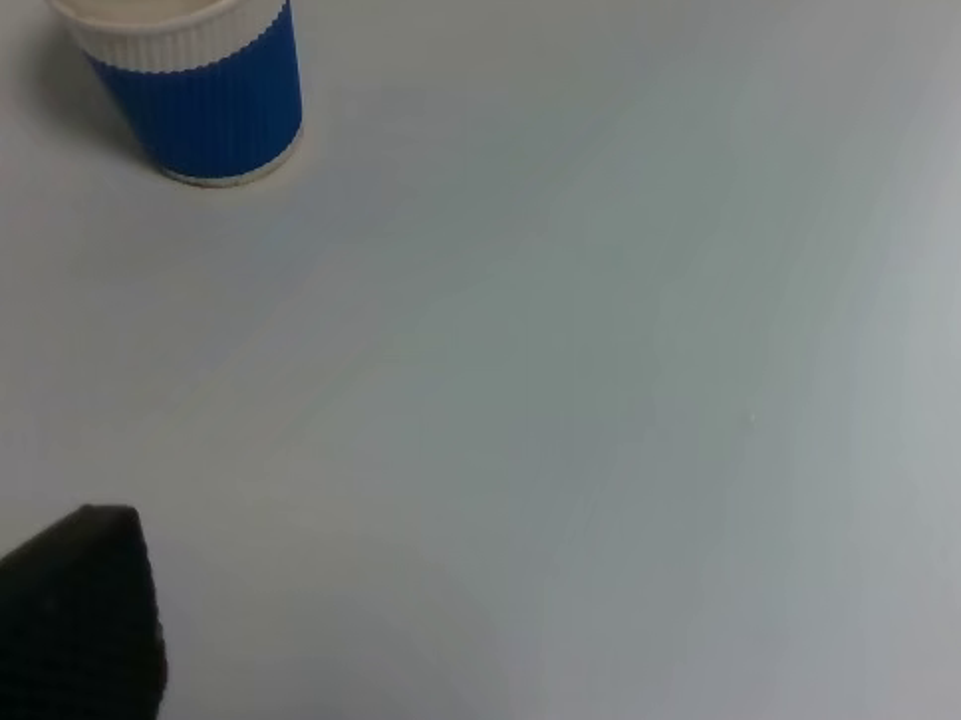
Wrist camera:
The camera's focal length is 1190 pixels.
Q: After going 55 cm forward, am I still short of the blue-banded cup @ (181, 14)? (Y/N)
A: N.
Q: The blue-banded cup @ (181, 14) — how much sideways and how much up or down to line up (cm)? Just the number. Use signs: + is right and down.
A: (-13.9, -1.7)
